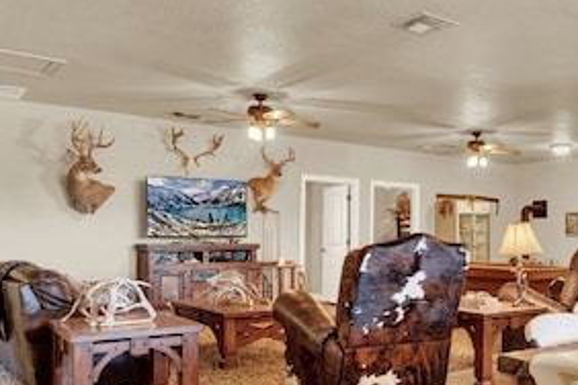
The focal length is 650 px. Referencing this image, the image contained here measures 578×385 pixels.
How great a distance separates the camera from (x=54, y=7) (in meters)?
4.37

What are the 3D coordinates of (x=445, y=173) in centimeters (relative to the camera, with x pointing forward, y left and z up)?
(1057, -261, 33)

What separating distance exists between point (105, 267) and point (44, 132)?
1.59m

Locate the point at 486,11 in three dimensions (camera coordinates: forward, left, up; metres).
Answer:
(3.83, -1.19, 1.09)

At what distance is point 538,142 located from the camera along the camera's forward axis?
865cm

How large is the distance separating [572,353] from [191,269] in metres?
6.14

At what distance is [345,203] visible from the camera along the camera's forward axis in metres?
9.88

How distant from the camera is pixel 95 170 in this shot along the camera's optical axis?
7.64 meters

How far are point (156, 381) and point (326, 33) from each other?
8.50 feet

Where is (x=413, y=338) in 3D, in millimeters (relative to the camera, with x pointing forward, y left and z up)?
(4006, -785, -927)

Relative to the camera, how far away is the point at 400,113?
717 cm

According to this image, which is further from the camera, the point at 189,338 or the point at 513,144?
the point at 513,144

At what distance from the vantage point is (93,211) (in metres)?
7.85

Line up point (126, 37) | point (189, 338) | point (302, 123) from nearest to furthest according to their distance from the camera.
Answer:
point (189, 338), point (126, 37), point (302, 123)

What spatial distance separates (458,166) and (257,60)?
6212 millimetres

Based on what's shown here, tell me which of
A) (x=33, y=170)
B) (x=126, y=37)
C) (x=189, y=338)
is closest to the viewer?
(x=189, y=338)

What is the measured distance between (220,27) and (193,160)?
3980 millimetres

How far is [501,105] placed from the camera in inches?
254

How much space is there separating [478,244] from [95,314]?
8.15m

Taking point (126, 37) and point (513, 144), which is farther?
point (513, 144)

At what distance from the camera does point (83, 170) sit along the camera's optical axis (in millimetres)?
7546

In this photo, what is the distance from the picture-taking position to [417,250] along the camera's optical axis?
3.84 meters

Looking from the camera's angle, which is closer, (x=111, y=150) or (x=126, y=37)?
(x=126, y=37)
